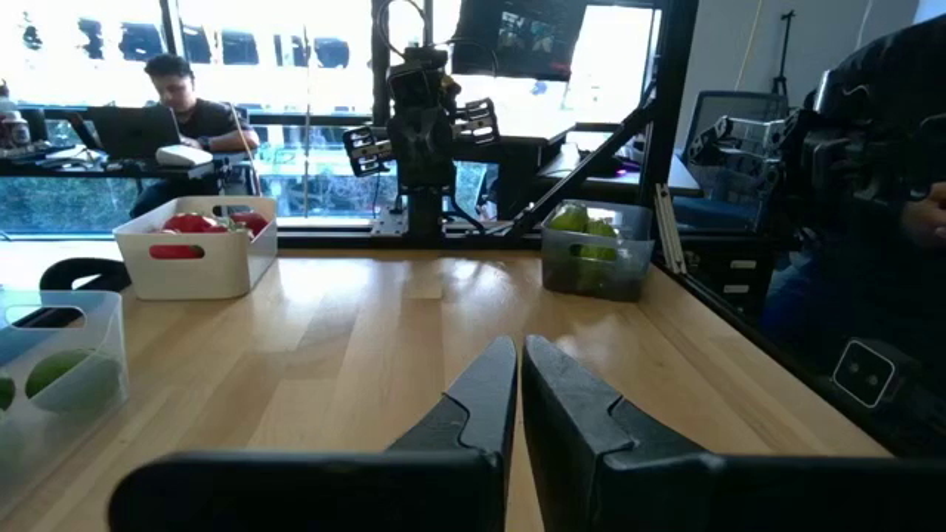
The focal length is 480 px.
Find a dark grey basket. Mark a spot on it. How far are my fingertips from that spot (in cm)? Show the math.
Where the fingertips would meet: at (521, 354), depth ≈ 11.0 cm
Dark grey basket: at (596, 278), depth ≈ 60.2 cm
Forward = object depth − fingertip depth = 60.2 − 11.0 = 49.2 cm
Right of the fingertips ≈ 13.9 cm
Down from the fingertips ≈ -0.9 cm
Straight-line distance = √(forward² + right² + down²) = √(49.2² + 13.9² + (-0.9)²) = 51.1 cm
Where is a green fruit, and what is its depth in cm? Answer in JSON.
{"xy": [86, 386], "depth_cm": 33.0}
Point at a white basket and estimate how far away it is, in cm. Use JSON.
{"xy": [218, 275], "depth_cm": 55.6}
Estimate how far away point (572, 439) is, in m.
0.063
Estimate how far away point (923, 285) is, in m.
0.429
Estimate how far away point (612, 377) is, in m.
0.440
